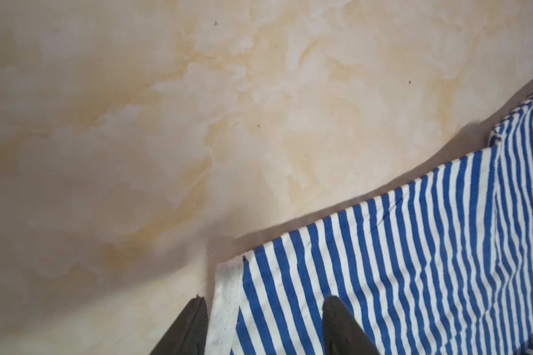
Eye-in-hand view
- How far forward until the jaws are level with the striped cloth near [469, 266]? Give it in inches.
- About 2.6 inches
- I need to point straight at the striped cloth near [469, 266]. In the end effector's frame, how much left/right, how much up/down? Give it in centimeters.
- Right: 14.4 centimeters and down: 4.3 centimeters
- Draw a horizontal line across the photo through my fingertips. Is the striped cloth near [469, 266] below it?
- No
